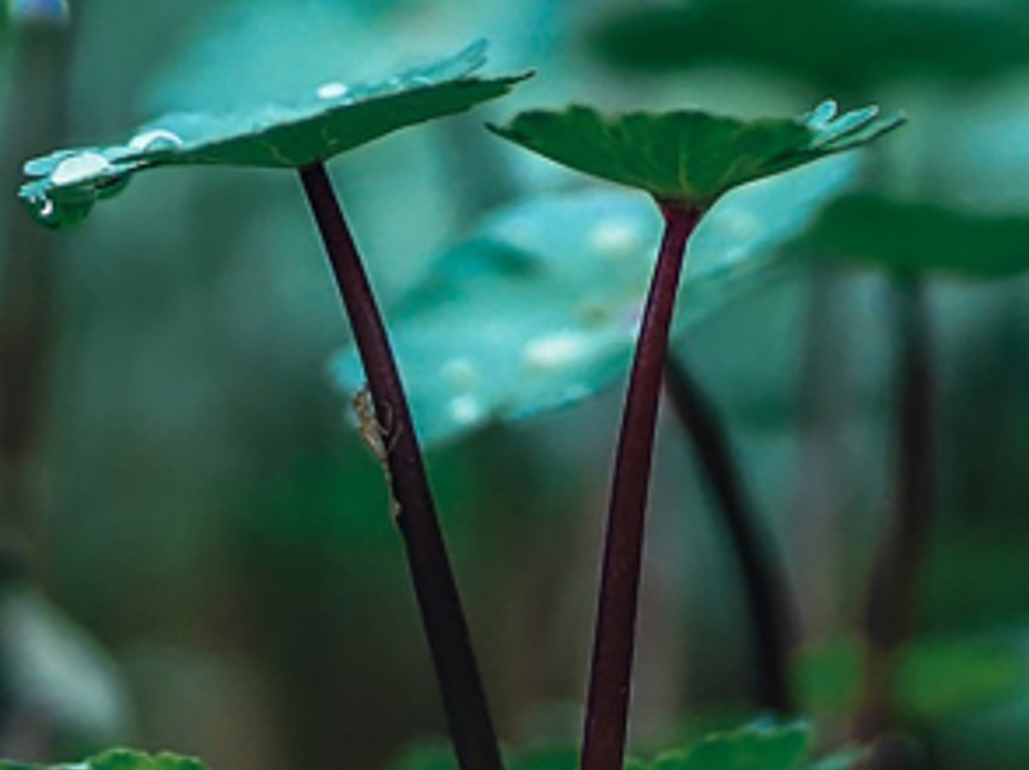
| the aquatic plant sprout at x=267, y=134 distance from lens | 19 centimetres |
